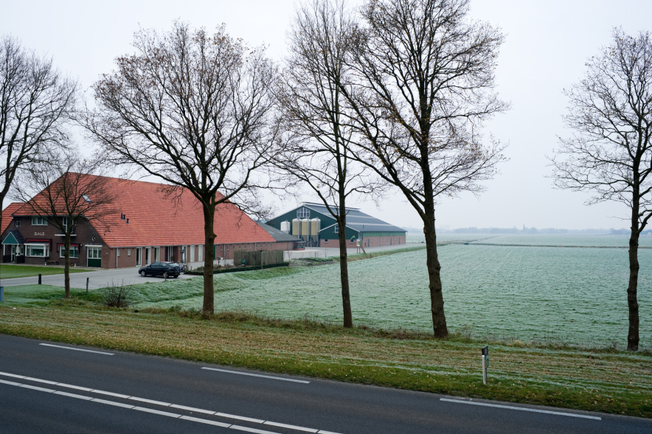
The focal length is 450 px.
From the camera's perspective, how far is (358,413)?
27.4 ft

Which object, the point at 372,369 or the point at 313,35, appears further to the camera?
the point at 313,35

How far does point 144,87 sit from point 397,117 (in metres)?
10.7

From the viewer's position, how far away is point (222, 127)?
774 inches

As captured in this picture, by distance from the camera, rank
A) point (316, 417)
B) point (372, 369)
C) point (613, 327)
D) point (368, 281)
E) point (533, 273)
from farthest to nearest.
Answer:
point (533, 273) > point (368, 281) > point (613, 327) > point (372, 369) > point (316, 417)

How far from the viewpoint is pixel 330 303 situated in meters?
29.2

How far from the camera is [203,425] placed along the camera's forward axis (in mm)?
7542

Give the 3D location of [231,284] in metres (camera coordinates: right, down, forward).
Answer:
(-8.09, 5.78, 38.31)

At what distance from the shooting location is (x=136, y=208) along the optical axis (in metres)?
50.4

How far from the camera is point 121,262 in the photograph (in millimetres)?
45242

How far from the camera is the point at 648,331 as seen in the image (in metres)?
21.3

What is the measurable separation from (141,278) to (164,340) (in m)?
26.4

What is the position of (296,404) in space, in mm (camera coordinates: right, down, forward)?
(-566, 3605, 8713)

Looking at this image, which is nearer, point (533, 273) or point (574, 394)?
point (574, 394)

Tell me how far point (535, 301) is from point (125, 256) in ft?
124

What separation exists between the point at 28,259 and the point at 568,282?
5517 cm

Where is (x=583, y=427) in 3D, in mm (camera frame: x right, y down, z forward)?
(4386, 3605, 7912)

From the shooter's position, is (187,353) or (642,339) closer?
(187,353)

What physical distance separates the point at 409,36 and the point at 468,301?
819 inches

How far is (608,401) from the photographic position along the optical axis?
908 centimetres

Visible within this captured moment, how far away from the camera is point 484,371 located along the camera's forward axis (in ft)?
33.0

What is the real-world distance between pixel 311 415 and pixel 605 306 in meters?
27.9

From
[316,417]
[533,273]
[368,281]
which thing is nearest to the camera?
[316,417]
